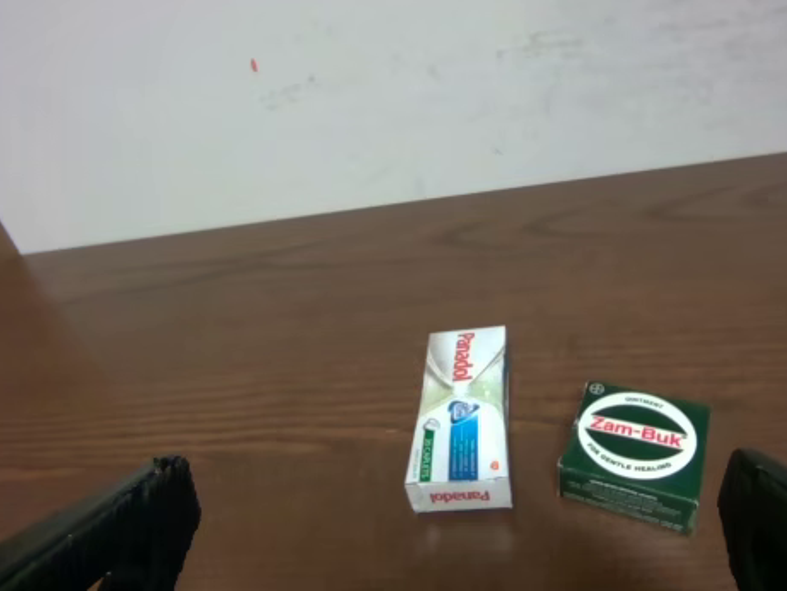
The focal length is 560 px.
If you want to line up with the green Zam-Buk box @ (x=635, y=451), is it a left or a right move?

right

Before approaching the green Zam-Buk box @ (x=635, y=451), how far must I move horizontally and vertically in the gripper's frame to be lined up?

9.2 cm right / 11.5 cm down

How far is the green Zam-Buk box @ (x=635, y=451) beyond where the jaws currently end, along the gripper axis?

13.1 cm

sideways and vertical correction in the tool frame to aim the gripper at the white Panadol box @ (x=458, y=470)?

0.8 cm right / 12.7 cm down

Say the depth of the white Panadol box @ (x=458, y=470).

26.8 cm

